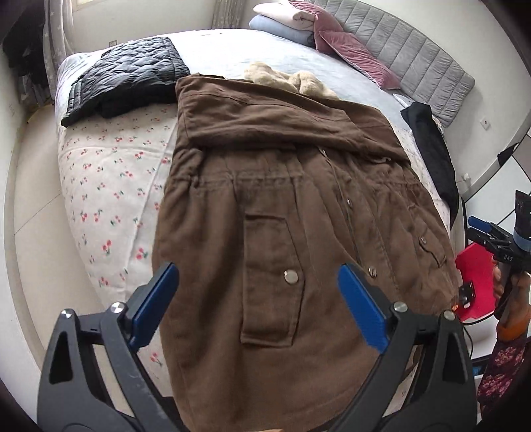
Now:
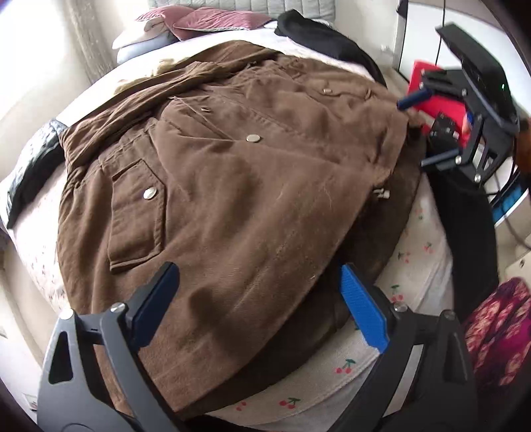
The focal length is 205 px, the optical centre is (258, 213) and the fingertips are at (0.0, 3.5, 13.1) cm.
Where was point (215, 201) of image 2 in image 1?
[343, 328]
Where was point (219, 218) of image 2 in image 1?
[341, 343]
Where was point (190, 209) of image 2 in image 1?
[322, 319]
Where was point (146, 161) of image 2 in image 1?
[289, 227]
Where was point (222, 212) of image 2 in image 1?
[344, 340]
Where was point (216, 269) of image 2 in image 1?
[331, 378]
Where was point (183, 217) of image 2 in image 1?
[315, 322]
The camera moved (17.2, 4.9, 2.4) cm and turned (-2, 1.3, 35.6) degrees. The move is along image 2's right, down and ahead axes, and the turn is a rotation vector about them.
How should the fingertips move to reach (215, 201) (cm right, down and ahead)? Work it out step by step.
Same point in image 1: (343, 328)
Lens distortion: too large to triangulate
Depth ≈ 15.3 cm
Right of the camera = (x - centre x) × depth / focal length = (215 - 258) × 15.3 / 205 = -3.2 cm
Down from the camera = (y - centre y) × depth / focal length = (201 - 213) × 15.3 / 205 = -0.9 cm
From the fingertips = (right, down, depth) - fingertips = (-3.2, -0.9, 15.3) - (0.0, 3.5, 13.1) = (-3.2, -4.4, 2.2) cm
Is that point where the fingertips would close? no
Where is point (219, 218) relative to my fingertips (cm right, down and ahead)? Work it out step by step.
Same point in image 1: (341, 343)
Lens distortion: too large to triangulate
Depth ≈ 14.5 cm
Right of the camera = (x - centre x) × depth / focal length = (219 - 258) × 14.5 / 205 = -2.8 cm
Down from the camera = (y - centre y) × depth / focal length = (218 - 213) × 14.5 / 205 = 0.4 cm
From the fingertips = (right, down, depth) - fingertips = (-2.8, 0.4, 14.5) - (0.0, 3.5, 13.1) = (-2.8, -3.1, 1.4) cm
Is that point where the fingertips would close? no
